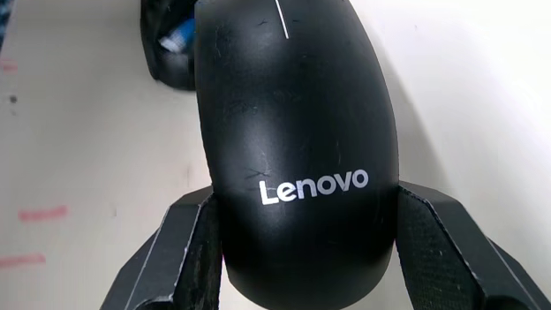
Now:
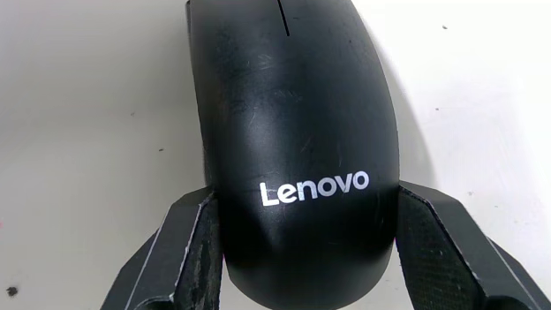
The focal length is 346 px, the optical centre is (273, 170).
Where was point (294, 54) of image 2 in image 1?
moved
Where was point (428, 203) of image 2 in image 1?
on the gripper
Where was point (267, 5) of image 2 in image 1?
moved
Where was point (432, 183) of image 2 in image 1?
hidden
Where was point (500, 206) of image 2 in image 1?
hidden
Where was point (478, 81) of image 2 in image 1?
hidden
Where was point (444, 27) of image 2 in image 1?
out of view
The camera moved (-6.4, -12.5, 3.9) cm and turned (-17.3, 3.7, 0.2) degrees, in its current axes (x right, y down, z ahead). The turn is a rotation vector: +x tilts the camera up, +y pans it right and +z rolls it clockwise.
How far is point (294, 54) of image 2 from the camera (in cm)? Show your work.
Match in image 1: it moved, so can't triangulate
Depth by eye: about 8.8 cm
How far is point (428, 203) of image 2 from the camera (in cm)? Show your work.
Match in image 1: it moves with the camera, so can't triangulate
Depth by eye: about 7.4 cm
